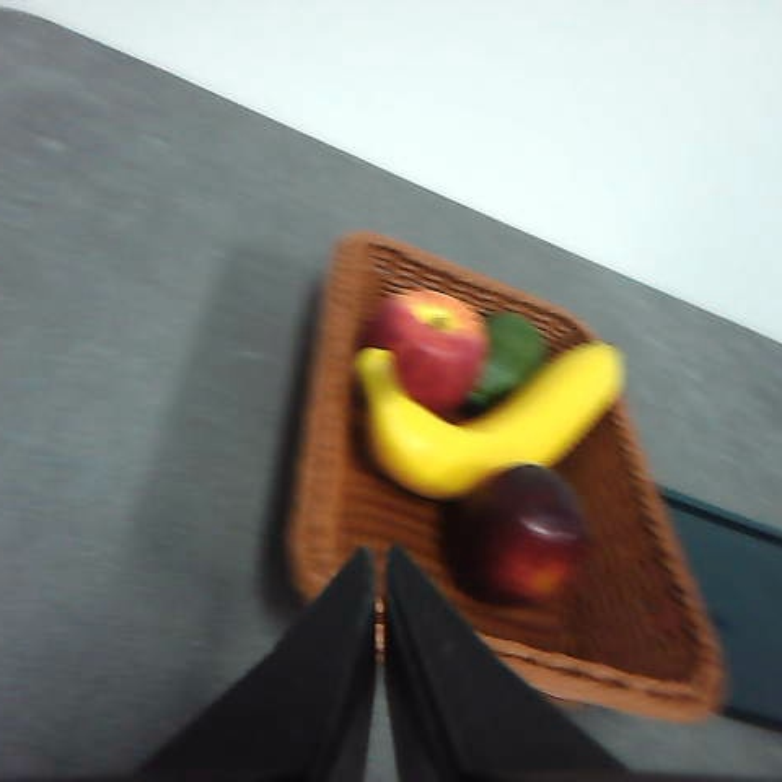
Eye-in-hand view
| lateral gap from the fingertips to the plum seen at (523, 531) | 6.3 cm right |
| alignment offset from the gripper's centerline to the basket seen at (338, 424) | 2.0 cm left, 5.7 cm down |
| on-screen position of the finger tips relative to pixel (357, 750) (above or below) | above |
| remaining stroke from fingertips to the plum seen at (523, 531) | 18.2 cm |
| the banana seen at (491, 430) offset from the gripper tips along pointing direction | 25.5 cm |
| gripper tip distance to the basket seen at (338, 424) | 20.4 cm |
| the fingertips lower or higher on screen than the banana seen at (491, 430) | lower |
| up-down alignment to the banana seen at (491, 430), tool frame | 8.5 cm down |
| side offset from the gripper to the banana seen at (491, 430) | 5.8 cm right |
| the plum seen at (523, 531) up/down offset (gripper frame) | 10.3 cm down |
